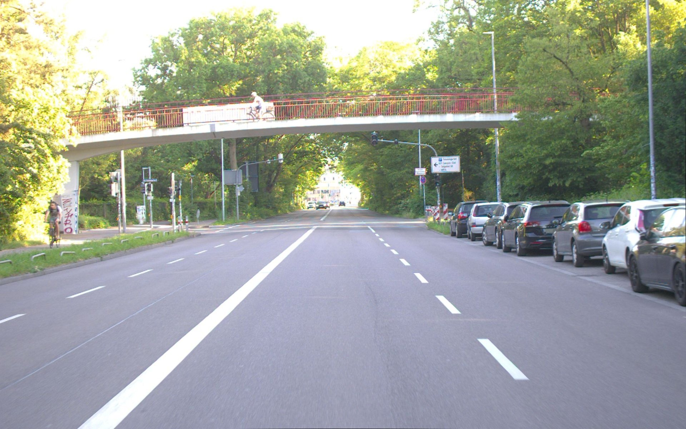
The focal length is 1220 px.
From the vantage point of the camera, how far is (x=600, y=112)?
53.5 meters

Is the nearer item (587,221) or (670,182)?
(587,221)

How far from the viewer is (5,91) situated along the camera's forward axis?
47.4 meters

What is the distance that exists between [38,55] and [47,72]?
2.79 ft

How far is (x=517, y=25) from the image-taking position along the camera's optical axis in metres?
72.4

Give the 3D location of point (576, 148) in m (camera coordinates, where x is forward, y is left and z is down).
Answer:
(57.79, -11.13, -2.88)

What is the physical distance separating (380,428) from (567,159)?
4660cm

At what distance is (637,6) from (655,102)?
102 feet

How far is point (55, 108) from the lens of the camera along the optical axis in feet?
168

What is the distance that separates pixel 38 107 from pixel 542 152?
2181cm

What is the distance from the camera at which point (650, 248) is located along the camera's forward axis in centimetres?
1955

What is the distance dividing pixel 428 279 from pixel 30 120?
96.0 feet

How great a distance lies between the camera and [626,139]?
5082 centimetres

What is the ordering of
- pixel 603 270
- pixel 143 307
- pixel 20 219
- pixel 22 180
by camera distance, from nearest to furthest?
pixel 143 307 < pixel 603 270 < pixel 22 180 < pixel 20 219

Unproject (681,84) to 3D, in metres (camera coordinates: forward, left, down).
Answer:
(37.27, -10.38, -3.80)

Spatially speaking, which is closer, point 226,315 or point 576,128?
point 226,315

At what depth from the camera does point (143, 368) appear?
1114cm

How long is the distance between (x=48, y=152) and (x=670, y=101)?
2544cm

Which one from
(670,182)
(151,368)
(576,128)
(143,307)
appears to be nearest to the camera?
(151,368)

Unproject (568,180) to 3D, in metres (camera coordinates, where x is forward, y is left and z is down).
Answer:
(53.59, -9.97, -1.31)

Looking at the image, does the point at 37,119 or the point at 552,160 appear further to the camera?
the point at 552,160

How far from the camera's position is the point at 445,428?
8.18 metres

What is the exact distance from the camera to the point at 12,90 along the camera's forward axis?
155 ft
